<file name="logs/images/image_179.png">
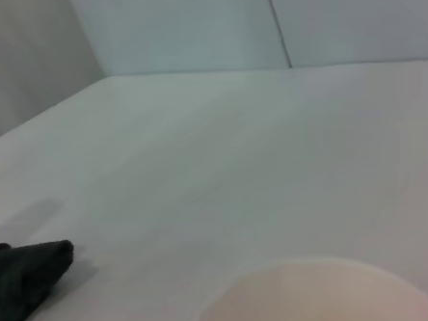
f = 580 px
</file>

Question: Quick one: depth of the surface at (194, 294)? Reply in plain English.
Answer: Relative to the camera, the surface at (194, 294) sits at a depth of 13.2 in.

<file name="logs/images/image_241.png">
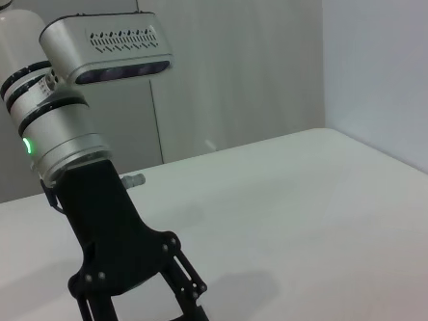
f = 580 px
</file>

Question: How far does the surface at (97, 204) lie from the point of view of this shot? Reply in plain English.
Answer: Seen from the camera, the surface at (97, 204) lies at a depth of 16.3 in.

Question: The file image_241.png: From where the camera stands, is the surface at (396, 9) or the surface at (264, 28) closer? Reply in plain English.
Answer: Between the surface at (396, 9) and the surface at (264, 28), the one more in the foreground is the surface at (396, 9).

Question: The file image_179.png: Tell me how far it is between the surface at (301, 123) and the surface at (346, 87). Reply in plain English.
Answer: distance from the surface at (301, 123) to the surface at (346, 87) is roughly 2.5 in

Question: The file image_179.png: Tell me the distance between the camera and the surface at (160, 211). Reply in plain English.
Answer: Seen from the camera, the surface at (160, 211) lies at a depth of 17.5 in.

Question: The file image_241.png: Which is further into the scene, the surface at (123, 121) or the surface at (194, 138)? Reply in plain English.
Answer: Depth comparison of the surface at (123, 121) and the surface at (194, 138): the farther is the surface at (123, 121).

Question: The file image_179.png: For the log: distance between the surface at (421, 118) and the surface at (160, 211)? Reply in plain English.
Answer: The estimated distance from the surface at (160, 211) to the surface at (421, 118) is 8.0 in.

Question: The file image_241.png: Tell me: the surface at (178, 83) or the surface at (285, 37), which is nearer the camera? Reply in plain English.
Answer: From the camera's viewpoint, the closer of the surface at (178, 83) and the surface at (285, 37) is the surface at (285, 37).

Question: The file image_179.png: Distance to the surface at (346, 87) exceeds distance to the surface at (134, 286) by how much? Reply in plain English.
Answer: Along the viewing axis, the surface at (346, 87) lies beyond the surface at (134, 286) by 6.5 in.

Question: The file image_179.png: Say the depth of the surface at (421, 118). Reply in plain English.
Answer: Looking through the camera, the surface at (421, 118) is about 16.9 in away.

